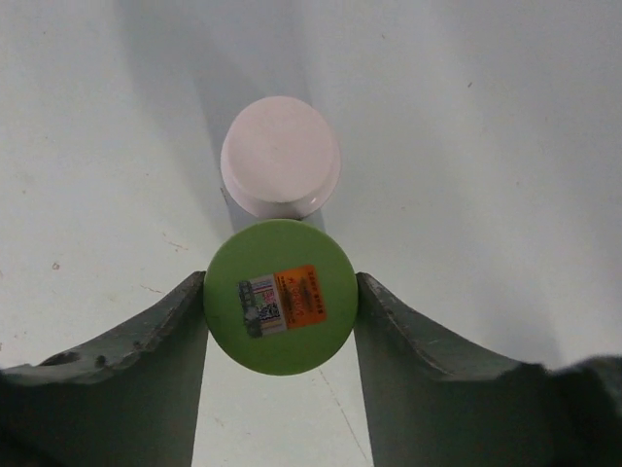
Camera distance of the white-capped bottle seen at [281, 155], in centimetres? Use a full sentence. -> The white-capped bottle seen at [281, 155] sits 14.9 centimetres from the camera.
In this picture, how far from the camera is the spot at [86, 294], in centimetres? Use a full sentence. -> The range from the camera to the spot at [86, 294] is 22.9 centimetres.
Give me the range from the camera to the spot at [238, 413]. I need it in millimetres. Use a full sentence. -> From the lens, the spot at [238, 413] is about 233 millimetres away.
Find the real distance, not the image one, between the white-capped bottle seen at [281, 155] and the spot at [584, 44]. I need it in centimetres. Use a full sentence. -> Between the white-capped bottle seen at [281, 155] and the spot at [584, 44], the distance is 20.8 centimetres.
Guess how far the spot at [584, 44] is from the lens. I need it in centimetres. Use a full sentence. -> The z-distance from the camera to the spot at [584, 44] is 24.7 centimetres.
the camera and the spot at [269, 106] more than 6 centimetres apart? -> yes
